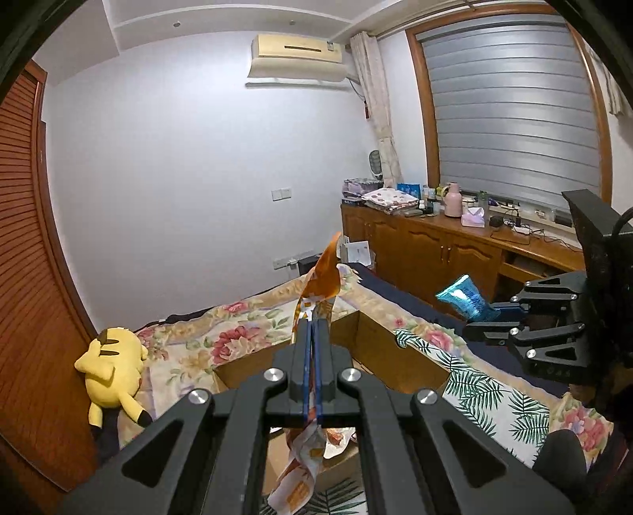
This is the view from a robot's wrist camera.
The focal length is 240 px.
d(the orange-and-white snack packet at (323, 278), the point at (154, 272)) - 1.9 m
proximity winner the point at (128, 139) vs the orange-and-white snack packet at (323, 278) - the orange-and-white snack packet at (323, 278)
distance between the point at (457, 194) and the point at (239, 121) - 1.7 m
